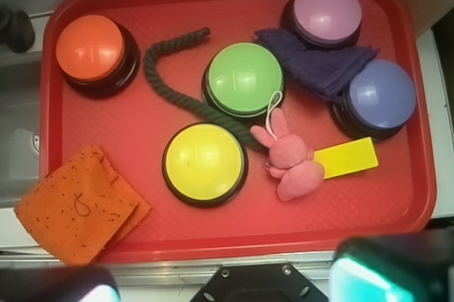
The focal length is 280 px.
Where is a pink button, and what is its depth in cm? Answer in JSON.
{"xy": [327, 10], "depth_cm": 27.2}
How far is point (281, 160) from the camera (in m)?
0.264
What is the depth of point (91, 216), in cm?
25.6
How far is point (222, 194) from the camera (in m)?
0.265
